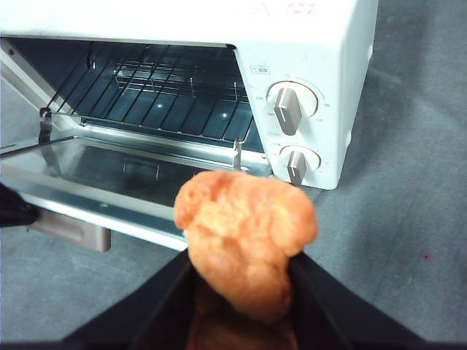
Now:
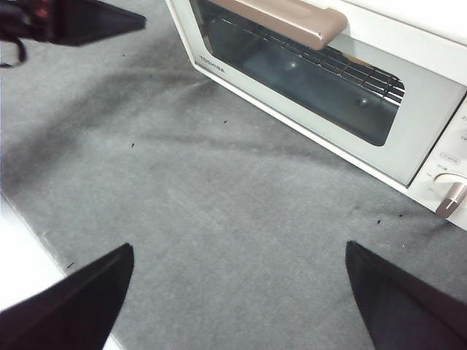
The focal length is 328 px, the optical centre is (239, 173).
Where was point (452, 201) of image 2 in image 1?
[292, 167]
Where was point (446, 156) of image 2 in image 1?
[272, 133]
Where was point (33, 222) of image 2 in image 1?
out of view
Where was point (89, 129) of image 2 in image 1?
out of view
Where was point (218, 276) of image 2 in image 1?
hidden
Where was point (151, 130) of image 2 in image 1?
hidden
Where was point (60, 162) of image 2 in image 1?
out of view
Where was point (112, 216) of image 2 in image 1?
[22, 307]
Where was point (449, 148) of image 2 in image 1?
[268, 126]
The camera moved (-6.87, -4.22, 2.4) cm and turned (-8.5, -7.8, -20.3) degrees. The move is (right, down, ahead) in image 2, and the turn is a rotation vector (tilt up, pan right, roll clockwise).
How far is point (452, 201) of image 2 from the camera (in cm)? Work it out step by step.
Match in image 1: (292, 167)
Lens distortion: small
Corrected for the turn = (292, 167) rotated by (8.5, 7.8, 20.3) degrees = (347, 146)
Shift in x = 347 - 452 = -105 px
Pixels from centre = 347 - 239 = 108 px
Depth = (focal length * move right - pixels from centre * move ahead) / shift = (328 * (-6.87) - 108 * 2.4) / (-105) = (-2253.36 - 259.2) / (-105) = -2512.56 / (-105) = 23.9 cm
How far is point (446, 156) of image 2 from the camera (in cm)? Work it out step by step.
Match in image 1: (272, 133)
Lens distortion: small
Corrected for the turn = (272, 133) rotated by (8.5, 7.8, 20.3) degrees = (340, 105)
Shift in x = 340 - 446 = -106 px
Pixels from centre = 340 - 239 = 101 px
Depth = (focal length * move right - pixels from centre * move ahead) / shift = (328 * (-6.87) - 101 * 2.4) / (-106) = (-2253.36 - 242.4) / (-106) = -2495.76 / (-106) = 23.5 cm
